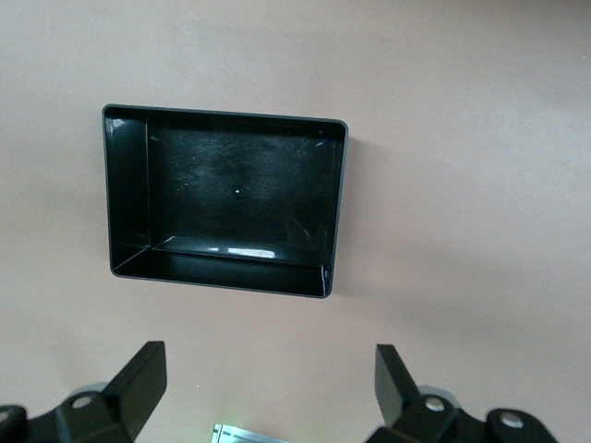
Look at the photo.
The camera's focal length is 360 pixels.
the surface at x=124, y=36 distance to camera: 0.533 m
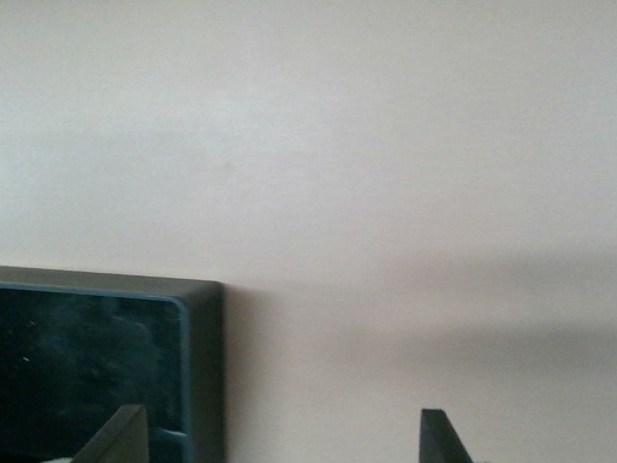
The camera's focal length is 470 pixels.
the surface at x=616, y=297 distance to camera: 0.386 m
